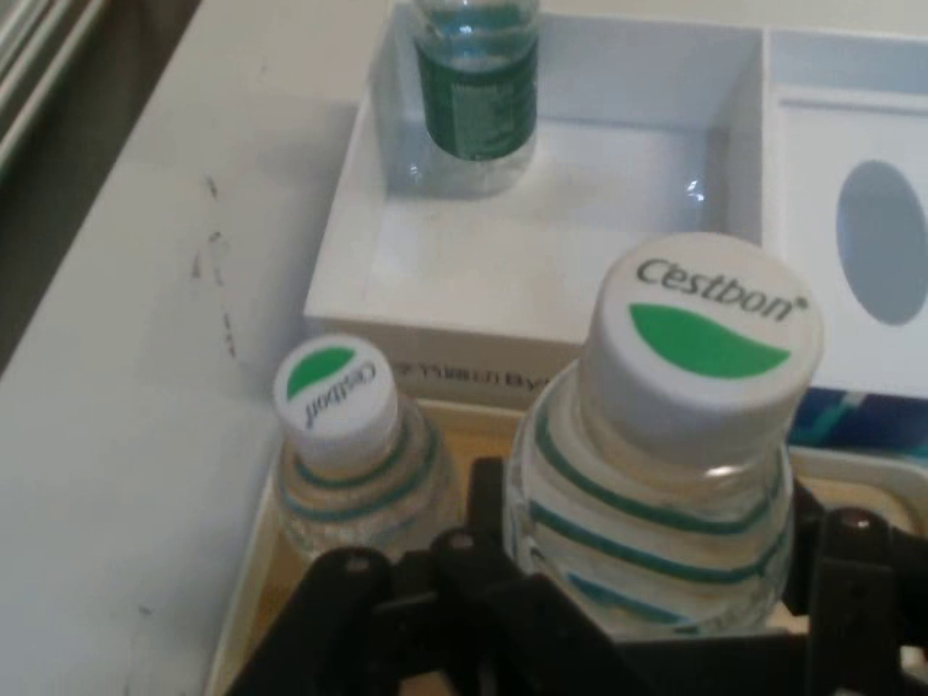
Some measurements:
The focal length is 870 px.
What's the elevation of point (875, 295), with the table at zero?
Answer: It's 2.9 in up.
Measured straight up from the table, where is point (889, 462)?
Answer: Its height is 0.9 in.
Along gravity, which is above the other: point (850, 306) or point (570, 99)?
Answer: It's point (850, 306).
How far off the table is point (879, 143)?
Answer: It's 3.0 in up.
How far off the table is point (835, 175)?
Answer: Its height is 2.9 in.
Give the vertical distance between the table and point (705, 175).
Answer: Its height is 0.0 in.
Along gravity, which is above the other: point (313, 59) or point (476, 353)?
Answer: Point (476, 353) is higher.
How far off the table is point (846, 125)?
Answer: Its height is 3.0 in.
